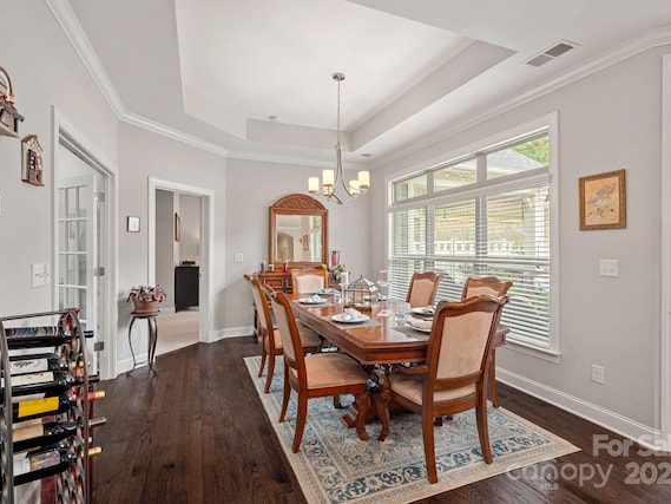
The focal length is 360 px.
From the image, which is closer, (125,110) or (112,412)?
(112,412)

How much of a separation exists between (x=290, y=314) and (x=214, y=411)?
51.9 inches

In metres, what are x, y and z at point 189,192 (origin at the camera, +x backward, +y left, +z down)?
(-4.69, 1.91, -0.77)

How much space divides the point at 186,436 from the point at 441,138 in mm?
4018

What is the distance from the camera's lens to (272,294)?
2.39m

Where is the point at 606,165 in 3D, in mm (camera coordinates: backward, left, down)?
(-2630, -2003, -636)

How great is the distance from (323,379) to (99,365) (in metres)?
2.64

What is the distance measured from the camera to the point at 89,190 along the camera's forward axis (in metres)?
3.32

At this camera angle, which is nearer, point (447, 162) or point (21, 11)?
point (21, 11)

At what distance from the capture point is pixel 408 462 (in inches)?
84.3

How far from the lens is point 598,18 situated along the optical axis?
2.23m

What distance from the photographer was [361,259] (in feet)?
20.1

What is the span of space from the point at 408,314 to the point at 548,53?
2206 millimetres

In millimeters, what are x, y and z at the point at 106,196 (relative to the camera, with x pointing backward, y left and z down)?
(-3558, 2269, -550)

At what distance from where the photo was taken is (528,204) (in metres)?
3.32

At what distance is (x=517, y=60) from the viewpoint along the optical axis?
2756mm

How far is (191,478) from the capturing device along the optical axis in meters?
2.03

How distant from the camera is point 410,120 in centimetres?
404

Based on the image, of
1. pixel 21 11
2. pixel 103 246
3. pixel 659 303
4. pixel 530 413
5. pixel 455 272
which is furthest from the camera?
pixel 455 272

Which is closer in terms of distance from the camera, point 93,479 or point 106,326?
point 93,479

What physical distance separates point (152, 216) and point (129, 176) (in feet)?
1.64

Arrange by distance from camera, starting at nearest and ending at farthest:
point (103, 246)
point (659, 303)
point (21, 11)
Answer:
point (21, 11) → point (659, 303) → point (103, 246)

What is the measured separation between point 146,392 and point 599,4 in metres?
4.43
